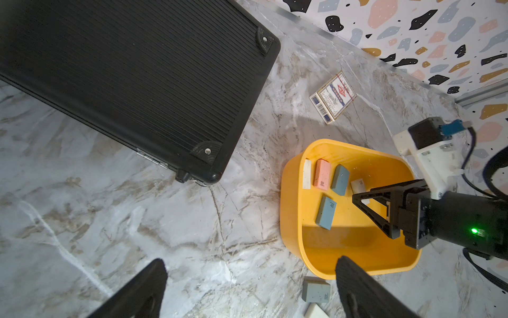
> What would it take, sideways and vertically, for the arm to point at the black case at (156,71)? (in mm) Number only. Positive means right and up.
[-94, 85]
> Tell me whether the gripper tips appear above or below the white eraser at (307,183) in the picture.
below
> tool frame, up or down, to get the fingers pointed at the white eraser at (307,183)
down
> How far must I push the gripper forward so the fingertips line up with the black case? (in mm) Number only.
134
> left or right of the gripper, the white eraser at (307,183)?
right
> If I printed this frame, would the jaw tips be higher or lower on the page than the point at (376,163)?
lower
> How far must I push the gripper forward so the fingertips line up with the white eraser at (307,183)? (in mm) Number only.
178
